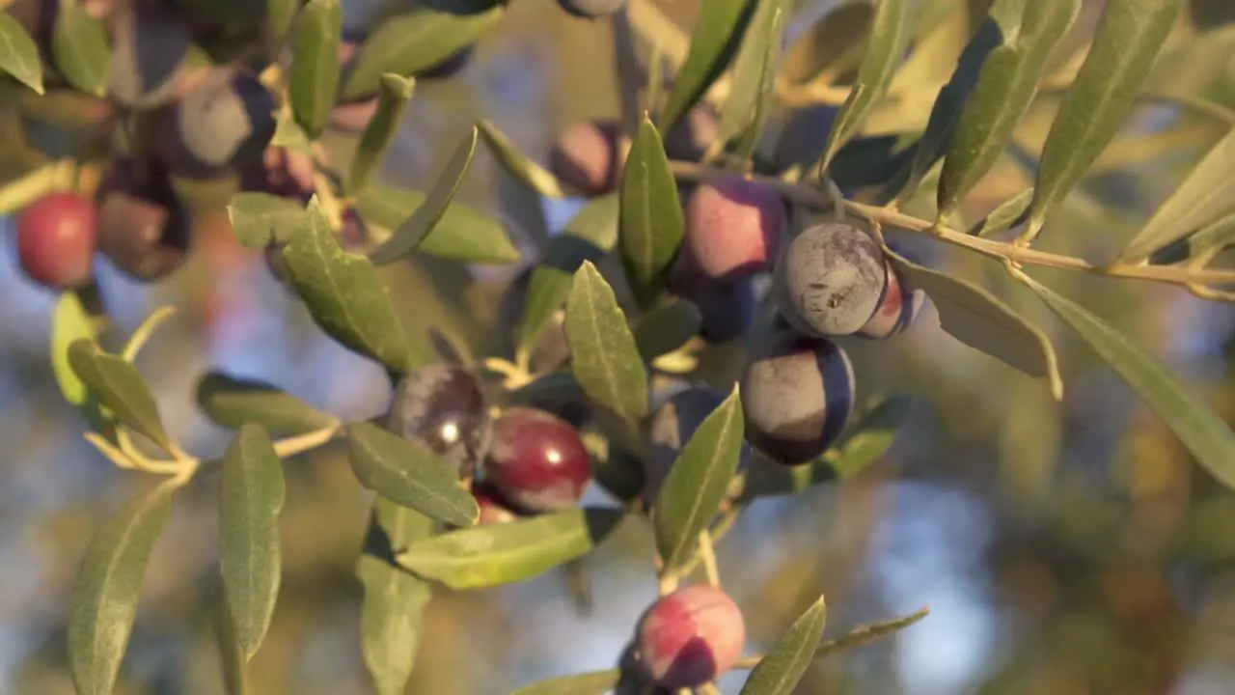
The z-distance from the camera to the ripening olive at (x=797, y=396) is 24.8 centimetres.
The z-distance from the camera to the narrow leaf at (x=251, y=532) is 24.5 centimetres.
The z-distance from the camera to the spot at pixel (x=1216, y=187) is 22.9 centimetres.
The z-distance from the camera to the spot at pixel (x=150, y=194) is 32.0 centimetres.
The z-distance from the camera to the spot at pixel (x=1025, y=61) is 22.1 centimetres.
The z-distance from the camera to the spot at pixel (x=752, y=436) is 25.4 centimetres.
